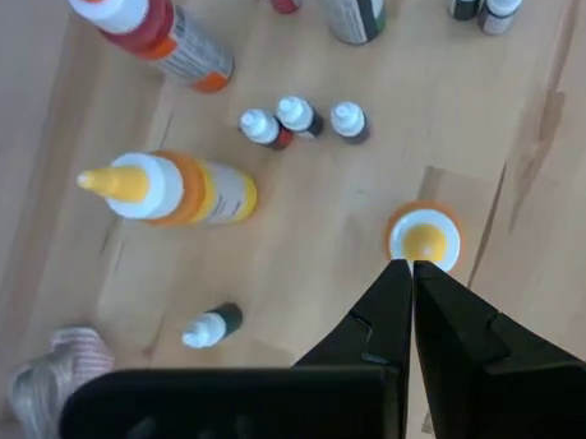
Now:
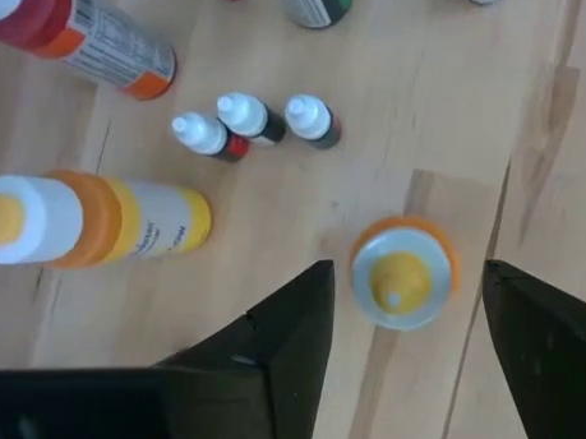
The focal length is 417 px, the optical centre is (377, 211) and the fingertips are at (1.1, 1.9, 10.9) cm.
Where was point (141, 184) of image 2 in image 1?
[214, 164]
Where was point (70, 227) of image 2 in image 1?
[174, 195]
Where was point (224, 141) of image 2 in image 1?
[276, 133]
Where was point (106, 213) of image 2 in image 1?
[196, 186]
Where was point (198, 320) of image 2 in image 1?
[242, 280]
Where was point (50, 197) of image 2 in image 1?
[165, 171]
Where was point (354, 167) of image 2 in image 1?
[378, 161]
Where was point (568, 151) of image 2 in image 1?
[553, 158]
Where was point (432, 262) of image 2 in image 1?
[449, 236]
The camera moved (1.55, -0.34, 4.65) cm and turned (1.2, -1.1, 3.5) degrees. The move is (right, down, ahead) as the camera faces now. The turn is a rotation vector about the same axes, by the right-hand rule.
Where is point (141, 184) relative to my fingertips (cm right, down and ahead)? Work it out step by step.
In image 1: (214, 164)
Lens distortion: small
Without the rotation = (214, 164) rotated by (-1.2, 1.1, -3.5) degrees = (221, 183)
Parallax in x = 221 - 141 = 80 px
Pixels from centre = 221 - 377 = -156 px
Depth = (focal length * move right - pixels from centre * move ahead) / parallax = (417 * 1.55 - (-156) * 4.65) / 80 = (646.35 - (-725.4)) / 80 = 1371.75 / 80 = 17.1 cm
Right of the camera = (x - centre x) * depth / focal length = (141 - 377) * 17.1 / 417 = -9.7 cm
Down from the camera = (y - centre y) * depth / focal length = (184 - 211) * 17.1 / 417 = -1.1 cm
Offset = (right, down, depth) - fingertips = (-9.7, -1.1, 17.1) - (1.1, 1.9, 10.9) = (-10.8, -3.0, 6.2) cm
Would the fingertips close on that exact spot? no
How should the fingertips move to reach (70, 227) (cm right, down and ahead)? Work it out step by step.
In image 1: (174, 195)
Lens distortion: small
Without the rotation = (174, 195) rotated by (-1.2, 1.1, -3.5) degrees = (184, 216)
Parallax in x = 184 - 70 = 114 px
Pixels from centre = 184 - 377 = -193 px
Depth = (focal length * move right - pixels from centre * move ahead) / parallax = (417 * 1.55 - (-193) * 4.65) / 114 = (646.35 - (-897.45)) / 114 = 1543.8 / 114 = 13.5 cm
Right of the camera: about -10.1 cm
Down from the camera: about 0.5 cm
Offset = (right, down, depth) - fingertips = (-10.1, 0.5, 13.5) - (1.1, 1.9, 10.9) = (-11.2, -1.4, 2.6) cm
Would the fingertips close on that exact spot? no
